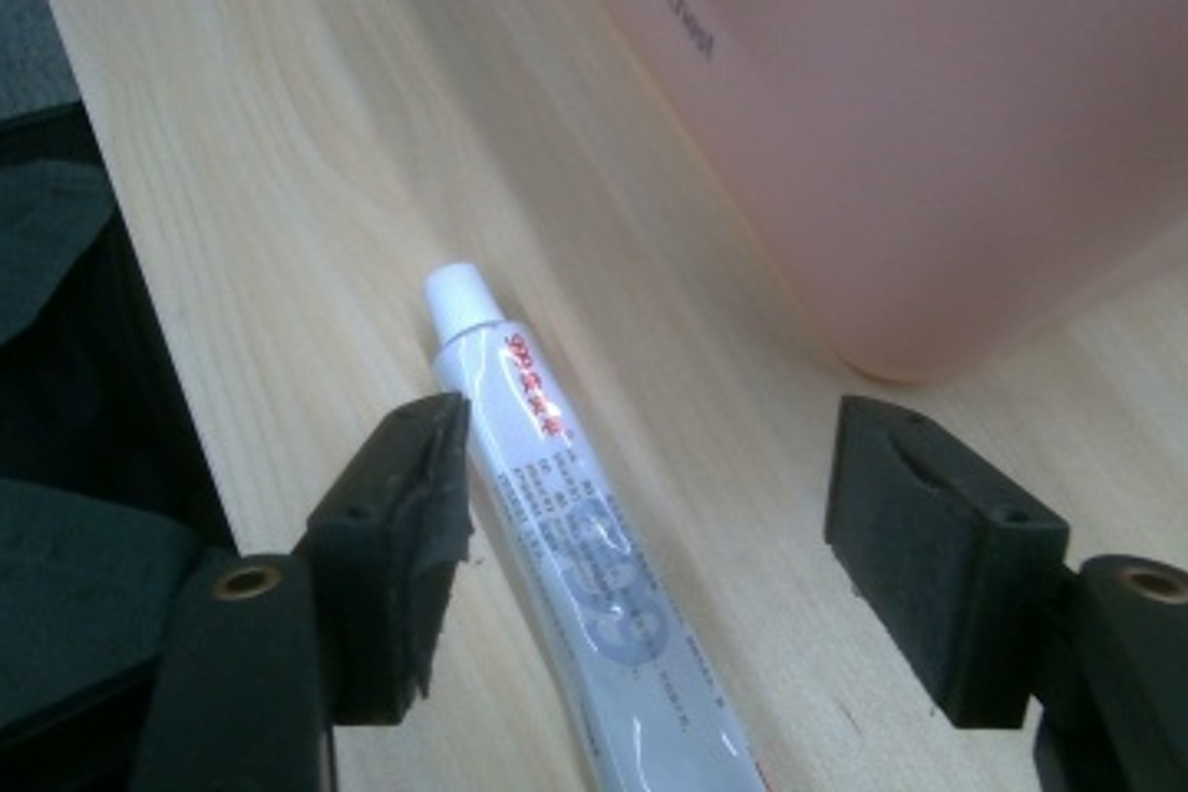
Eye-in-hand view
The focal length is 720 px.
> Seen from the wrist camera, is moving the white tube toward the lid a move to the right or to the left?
left
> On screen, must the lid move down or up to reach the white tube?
down
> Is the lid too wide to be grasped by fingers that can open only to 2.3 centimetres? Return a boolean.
false
